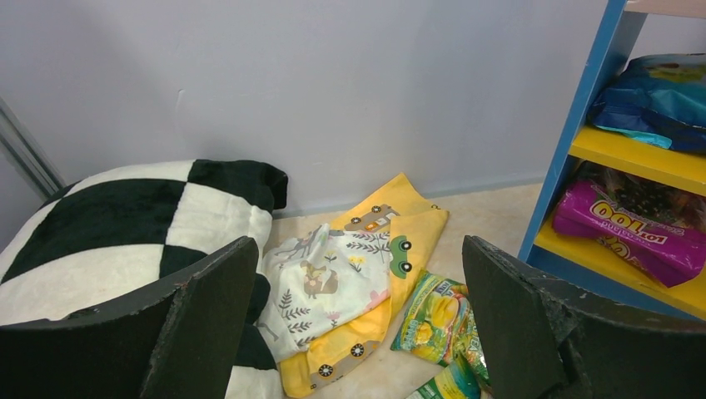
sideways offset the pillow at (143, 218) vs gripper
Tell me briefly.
It's 25.2 cm left.
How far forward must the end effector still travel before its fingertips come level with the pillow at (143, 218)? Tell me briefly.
Approximately 17.1 cm.
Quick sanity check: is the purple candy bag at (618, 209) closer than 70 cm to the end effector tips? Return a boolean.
True
